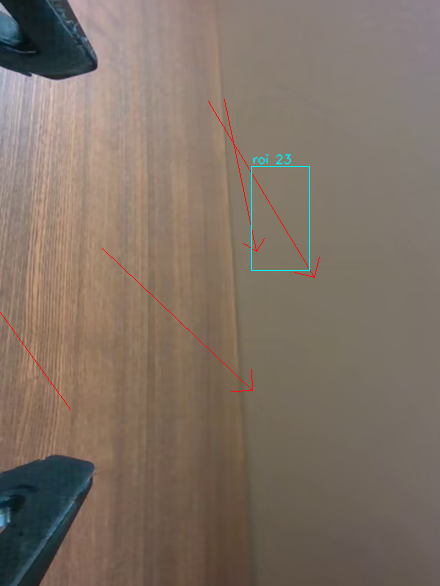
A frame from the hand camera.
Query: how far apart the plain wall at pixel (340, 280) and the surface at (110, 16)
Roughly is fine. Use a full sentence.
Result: distance from the plain wall at pixel (340, 280) to the surface at (110, 16) is roughly 17 inches
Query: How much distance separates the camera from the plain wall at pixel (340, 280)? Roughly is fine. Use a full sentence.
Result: The camera's distance to the plain wall at pixel (340, 280) comes out to 22 inches.
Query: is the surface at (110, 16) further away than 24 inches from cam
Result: nope
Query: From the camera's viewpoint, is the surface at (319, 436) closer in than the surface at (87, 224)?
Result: nope
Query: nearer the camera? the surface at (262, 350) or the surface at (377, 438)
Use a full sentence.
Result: When the surface at (262, 350) and the surface at (377, 438) are compared by distance to the camera, the closer is the surface at (377, 438).
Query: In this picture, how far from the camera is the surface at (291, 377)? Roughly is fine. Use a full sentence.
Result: Along the camera's viewing axis, the surface at (291, 377) is 22 inches out.
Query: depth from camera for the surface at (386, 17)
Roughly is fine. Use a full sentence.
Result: From the look of it, the surface at (386, 17) is 22 inches from the camera.
